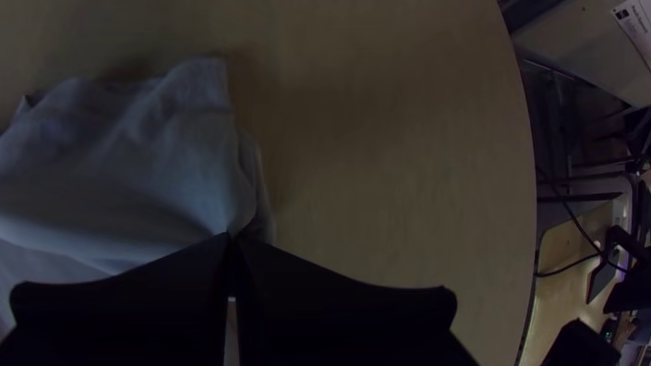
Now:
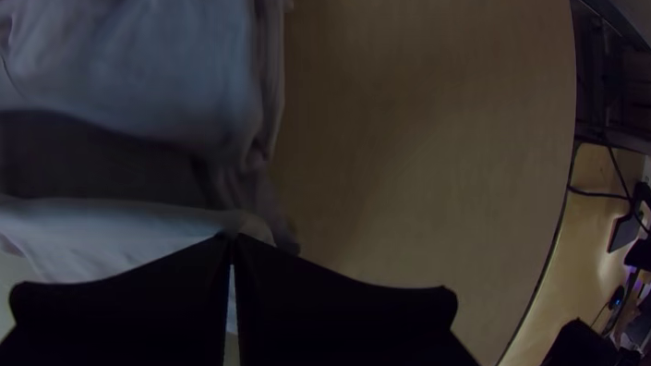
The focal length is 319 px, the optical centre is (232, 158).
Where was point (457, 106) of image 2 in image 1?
[418, 285]
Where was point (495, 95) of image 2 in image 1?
[455, 262]
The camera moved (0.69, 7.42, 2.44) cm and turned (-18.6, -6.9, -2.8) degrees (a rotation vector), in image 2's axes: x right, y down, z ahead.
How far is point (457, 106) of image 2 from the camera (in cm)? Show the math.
Match in image 1: (418, 285)
Lens distortion: too large to triangulate
Depth by eye ≈ 17.6 cm
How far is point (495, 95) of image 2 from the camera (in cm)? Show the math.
Match in image 1: (455, 262)
Lens distortion: too large to triangulate
Depth by eye ≈ 17.1 cm
